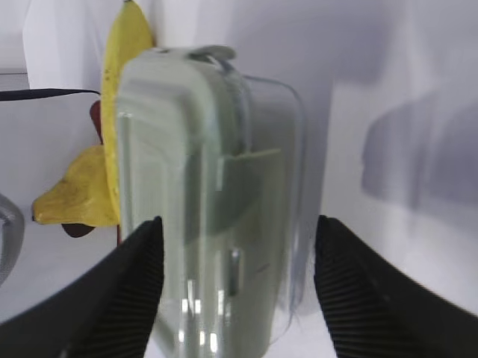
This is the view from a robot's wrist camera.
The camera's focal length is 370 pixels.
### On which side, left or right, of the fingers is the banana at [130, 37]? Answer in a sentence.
To reach the banana at [130, 37], the hand has to go left.

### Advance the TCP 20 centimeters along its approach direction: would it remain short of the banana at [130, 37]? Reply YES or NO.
NO

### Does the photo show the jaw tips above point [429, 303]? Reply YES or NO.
YES.

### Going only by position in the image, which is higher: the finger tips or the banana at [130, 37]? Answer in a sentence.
In the image, the banana at [130, 37] appears higher than the finger tips.

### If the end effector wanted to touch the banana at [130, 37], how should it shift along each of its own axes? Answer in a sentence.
The TCP reaches the banana at [130, 37] after a tool-frame translation of 7.1 centimeters to the left, 4.8 centimeters up and 17.3 centimeters forward.

